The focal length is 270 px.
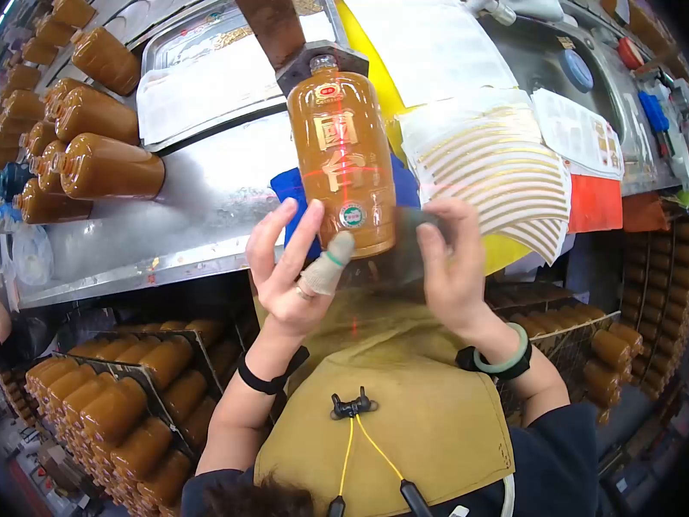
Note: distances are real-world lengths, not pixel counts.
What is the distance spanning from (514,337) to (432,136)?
0.260 metres

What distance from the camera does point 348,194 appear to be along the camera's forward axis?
20.7 cm

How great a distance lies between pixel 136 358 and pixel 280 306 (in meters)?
0.536

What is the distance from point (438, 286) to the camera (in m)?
0.234

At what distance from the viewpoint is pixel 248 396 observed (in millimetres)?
302

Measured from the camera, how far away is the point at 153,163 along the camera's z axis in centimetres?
30.8

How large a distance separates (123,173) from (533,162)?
60.9 cm

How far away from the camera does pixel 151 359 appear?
46.4 cm

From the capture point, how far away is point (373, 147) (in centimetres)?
20.2

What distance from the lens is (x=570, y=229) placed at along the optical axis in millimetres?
321

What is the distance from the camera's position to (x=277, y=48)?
17.6 centimetres

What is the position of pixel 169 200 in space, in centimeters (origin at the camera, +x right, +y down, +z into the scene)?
(-26.4, -8.7, 33.1)

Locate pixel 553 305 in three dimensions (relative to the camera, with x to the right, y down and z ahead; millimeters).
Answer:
(799, 185, 762)

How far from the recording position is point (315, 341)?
394 mm

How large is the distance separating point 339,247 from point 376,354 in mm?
162

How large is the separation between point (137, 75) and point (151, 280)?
376 millimetres

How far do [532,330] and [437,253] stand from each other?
2.206 ft

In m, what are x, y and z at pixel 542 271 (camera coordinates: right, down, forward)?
(1.028, 0.078, 1.087)
